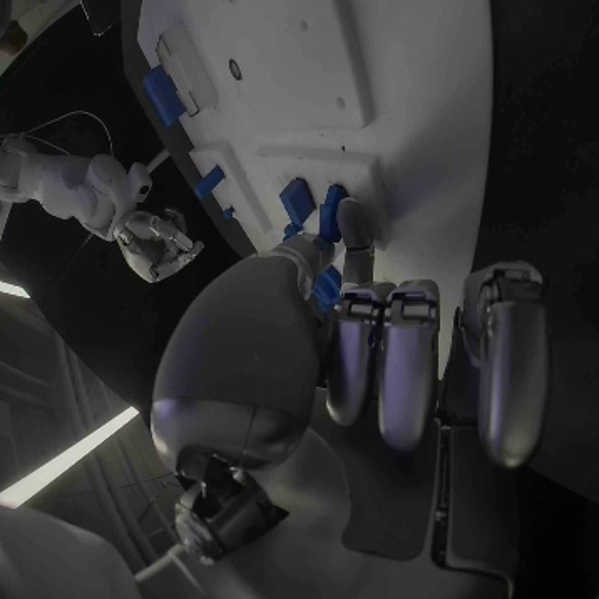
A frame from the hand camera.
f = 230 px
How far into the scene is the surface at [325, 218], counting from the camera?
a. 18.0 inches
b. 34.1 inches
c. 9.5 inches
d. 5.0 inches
d. 5.0 inches
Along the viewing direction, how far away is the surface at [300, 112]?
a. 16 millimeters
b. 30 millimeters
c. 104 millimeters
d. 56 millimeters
c. 104 millimeters
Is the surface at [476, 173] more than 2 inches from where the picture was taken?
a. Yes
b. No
a. Yes
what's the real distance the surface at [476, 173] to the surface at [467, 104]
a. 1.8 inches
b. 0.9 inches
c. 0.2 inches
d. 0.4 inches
b. 0.9 inches
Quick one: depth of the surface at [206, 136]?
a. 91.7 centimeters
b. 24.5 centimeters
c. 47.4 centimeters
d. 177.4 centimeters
b. 24.5 centimeters
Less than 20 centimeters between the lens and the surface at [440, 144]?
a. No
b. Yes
b. Yes
